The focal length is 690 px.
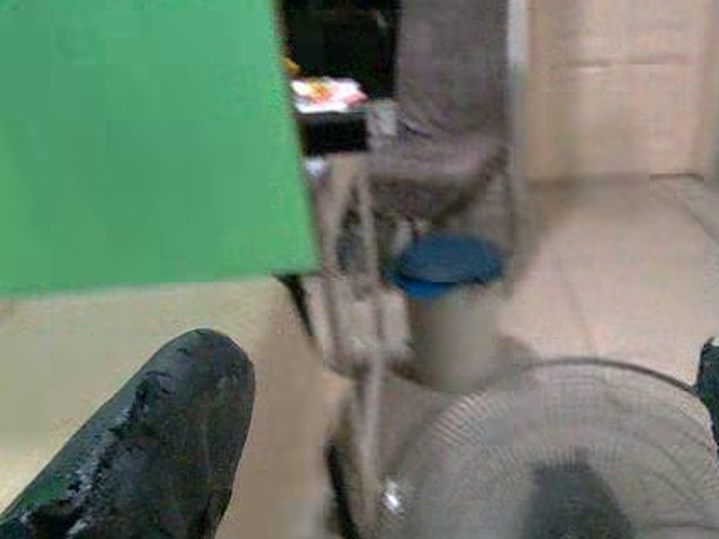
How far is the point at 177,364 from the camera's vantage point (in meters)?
0.085

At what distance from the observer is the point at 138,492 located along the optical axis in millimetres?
68

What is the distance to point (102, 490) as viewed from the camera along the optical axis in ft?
0.213

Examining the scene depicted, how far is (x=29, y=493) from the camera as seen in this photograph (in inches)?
2.50

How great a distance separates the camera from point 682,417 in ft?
2.115
